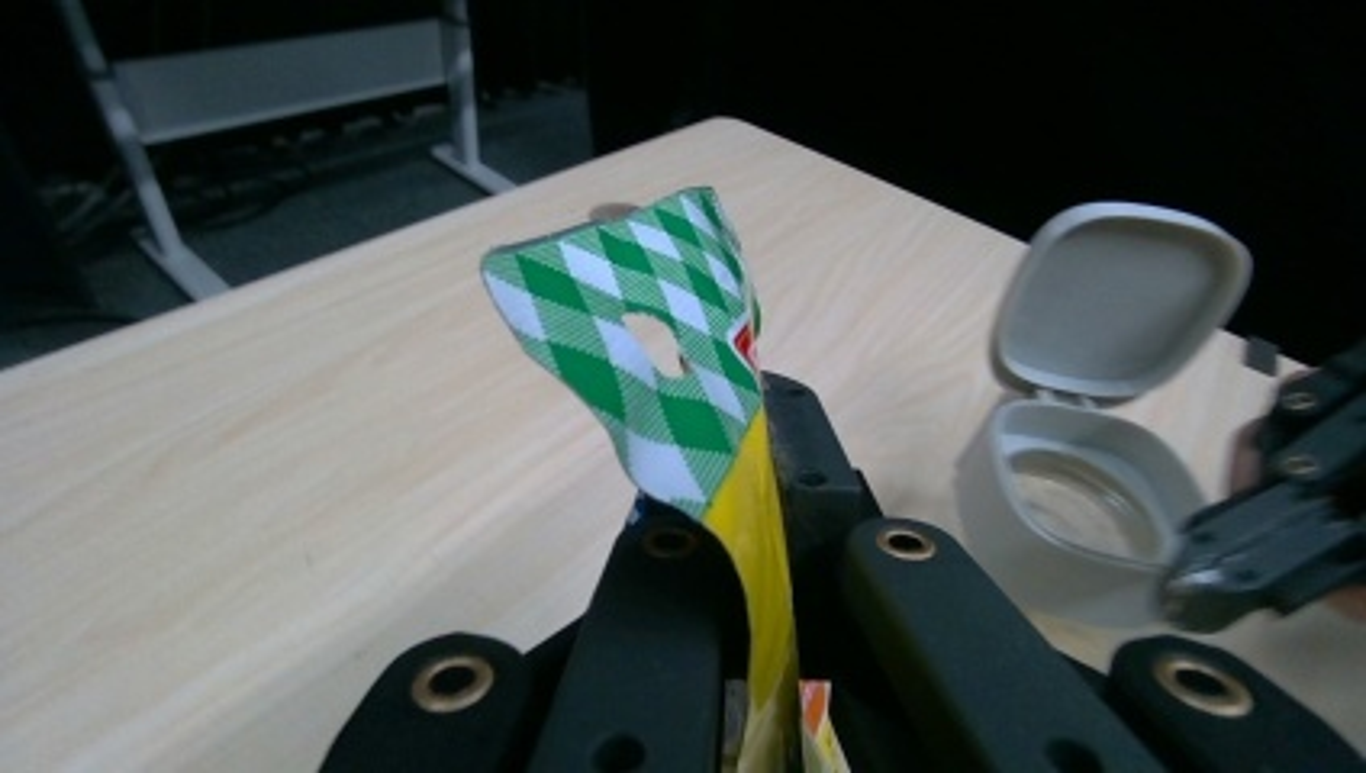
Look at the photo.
I want a half-size crop that includes the bin lid. Which half do I discard, left or right? -> left
If this image were projected onto a see-through screen, is the bin lid on the right or left for viewers on the projector's side? -> right
Measuring sideways from the small white container at (1077, 491), which edge of the frame, left or right, could a ruler reach only in the longest distance? -> left
